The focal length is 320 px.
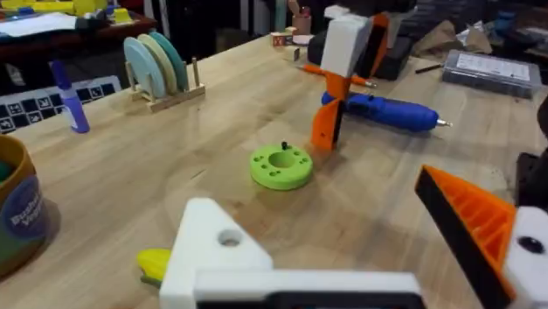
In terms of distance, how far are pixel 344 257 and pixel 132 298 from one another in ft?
0.718

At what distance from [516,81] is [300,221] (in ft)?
2.082

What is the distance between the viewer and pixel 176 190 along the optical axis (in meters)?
0.422

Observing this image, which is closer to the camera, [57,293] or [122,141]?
[57,293]

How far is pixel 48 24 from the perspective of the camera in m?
1.269

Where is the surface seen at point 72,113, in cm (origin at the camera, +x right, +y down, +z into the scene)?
(-32.1, -6.6, 50.8)

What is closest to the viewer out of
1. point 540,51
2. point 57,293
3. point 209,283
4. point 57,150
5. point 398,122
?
point 209,283

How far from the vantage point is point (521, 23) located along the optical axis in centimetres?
158.9

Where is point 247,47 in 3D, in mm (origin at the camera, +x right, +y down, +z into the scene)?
(-75, -307, 920)

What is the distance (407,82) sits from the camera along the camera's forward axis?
75.2cm

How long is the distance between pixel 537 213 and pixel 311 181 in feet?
0.982

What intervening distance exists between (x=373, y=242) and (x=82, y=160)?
16.52 inches

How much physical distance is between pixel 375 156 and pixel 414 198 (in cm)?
9.8

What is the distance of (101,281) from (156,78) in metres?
0.365

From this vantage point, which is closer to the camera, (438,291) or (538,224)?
(538,224)

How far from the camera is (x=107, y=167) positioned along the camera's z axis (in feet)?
1.496

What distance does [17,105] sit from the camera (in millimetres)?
1291

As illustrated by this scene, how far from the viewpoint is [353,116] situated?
60.5cm

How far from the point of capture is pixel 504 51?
1239 millimetres

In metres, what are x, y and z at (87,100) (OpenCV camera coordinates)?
(-0.853, -0.248, 1.456)

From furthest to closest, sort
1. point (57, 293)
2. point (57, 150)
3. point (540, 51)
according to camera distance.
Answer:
point (540, 51) → point (57, 150) → point (57, 293)

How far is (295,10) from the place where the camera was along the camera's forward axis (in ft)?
3.441

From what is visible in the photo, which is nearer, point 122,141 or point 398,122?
point 122,141
